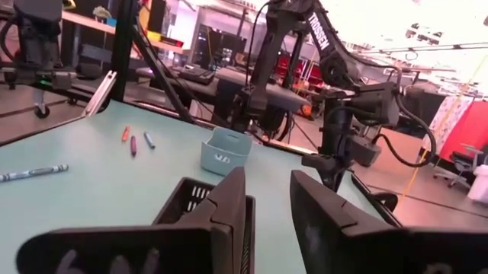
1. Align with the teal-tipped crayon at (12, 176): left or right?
Left.
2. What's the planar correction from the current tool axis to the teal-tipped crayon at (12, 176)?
0.325 m to the left, then 0.107 m down.
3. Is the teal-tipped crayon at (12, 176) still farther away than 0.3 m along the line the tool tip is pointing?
No.
